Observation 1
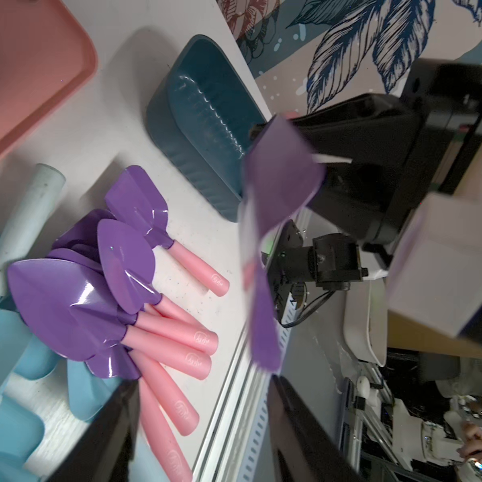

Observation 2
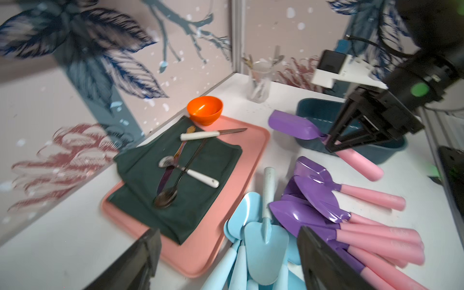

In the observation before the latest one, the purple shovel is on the left.
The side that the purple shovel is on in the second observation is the right.
